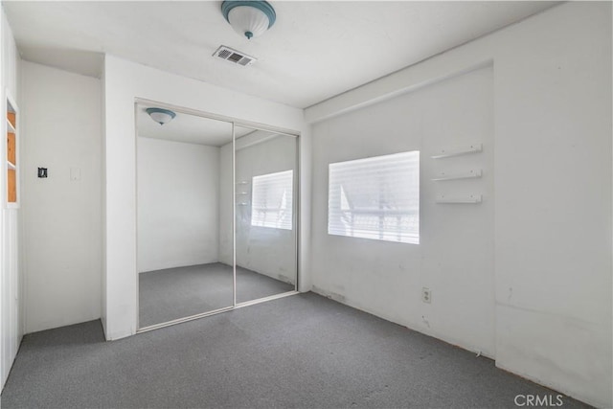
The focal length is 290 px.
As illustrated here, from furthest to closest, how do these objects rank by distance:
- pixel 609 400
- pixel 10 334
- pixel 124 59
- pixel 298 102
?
pixel 298 102 > pixel 124 59 > pixel 10 334 > pixel 609 400

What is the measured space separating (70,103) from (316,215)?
3.09m

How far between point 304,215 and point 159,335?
2.24 meters

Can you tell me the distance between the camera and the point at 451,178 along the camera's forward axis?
262cm

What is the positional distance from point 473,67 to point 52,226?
4.28 meters

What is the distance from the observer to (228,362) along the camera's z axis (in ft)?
7.57

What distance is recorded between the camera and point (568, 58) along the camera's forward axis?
195cm

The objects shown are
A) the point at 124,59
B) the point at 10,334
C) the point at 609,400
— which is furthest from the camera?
the point at 124,59

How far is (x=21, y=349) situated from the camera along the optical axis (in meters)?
2.49

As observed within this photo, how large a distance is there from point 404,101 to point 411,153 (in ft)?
1.86

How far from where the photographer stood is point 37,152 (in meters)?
2.89

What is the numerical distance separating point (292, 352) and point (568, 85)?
2842 mm

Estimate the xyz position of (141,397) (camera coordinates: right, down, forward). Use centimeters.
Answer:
(-108, 126, 189)

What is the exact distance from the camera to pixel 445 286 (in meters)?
2.68

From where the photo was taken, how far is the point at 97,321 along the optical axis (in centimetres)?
312

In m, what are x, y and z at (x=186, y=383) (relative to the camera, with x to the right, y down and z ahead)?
(-0.84, 1.26, 2.03)

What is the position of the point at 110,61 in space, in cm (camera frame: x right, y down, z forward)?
(-181, -132, 267)

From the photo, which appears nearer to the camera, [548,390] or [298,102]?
[548,390]

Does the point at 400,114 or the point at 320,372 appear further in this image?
the point at 400,114

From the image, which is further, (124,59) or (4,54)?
(124,59)

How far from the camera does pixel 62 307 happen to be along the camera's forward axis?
2.99 m

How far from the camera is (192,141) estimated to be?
3.62 m

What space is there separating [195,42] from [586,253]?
10.8ft
